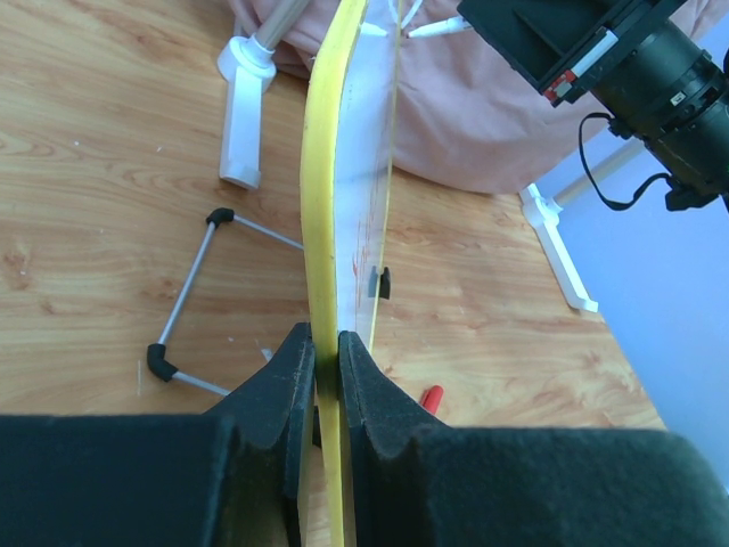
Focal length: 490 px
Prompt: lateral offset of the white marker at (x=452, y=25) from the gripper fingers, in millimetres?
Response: Right: 82 mm

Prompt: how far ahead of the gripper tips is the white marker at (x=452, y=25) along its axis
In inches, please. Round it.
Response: 11 in

